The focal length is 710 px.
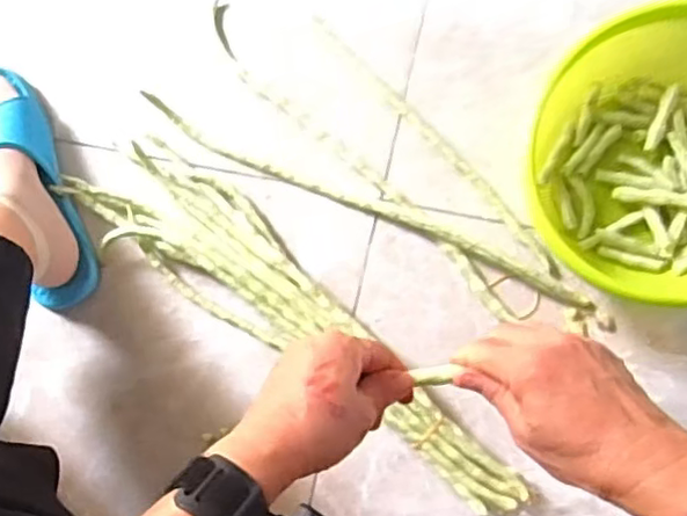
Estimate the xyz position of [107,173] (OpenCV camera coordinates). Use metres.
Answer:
(-0.242, -0.086, 0.710)

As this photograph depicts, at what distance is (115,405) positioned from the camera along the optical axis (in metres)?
0.68

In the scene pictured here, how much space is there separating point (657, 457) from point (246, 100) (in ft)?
1.65

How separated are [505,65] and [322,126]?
17.4 centimetres

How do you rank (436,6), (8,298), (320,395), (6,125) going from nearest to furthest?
(320,395) < (8,298) < (6,125) < (436,6)

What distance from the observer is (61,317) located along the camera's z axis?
0.70 m

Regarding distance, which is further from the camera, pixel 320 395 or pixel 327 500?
pixel 327 500

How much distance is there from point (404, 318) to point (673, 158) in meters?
0.27

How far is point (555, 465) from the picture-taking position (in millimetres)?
395

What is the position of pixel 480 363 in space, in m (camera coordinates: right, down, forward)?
(0.077, 0.064, 0.440)

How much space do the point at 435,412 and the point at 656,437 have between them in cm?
29.5

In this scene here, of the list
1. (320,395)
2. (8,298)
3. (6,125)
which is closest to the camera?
(320,395)

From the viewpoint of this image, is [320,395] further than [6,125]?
No

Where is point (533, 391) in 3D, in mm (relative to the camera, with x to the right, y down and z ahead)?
(98, 73, 402)

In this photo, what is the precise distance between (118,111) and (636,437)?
55.8cm

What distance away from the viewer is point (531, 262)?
718mm

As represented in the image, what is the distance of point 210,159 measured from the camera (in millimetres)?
713

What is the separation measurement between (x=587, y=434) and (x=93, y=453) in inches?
19.14

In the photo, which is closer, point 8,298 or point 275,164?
point 8,298

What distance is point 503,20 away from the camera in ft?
2.47

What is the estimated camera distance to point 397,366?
44.6 cm

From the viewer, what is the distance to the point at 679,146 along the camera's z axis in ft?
2.37

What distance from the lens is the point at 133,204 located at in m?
0.68
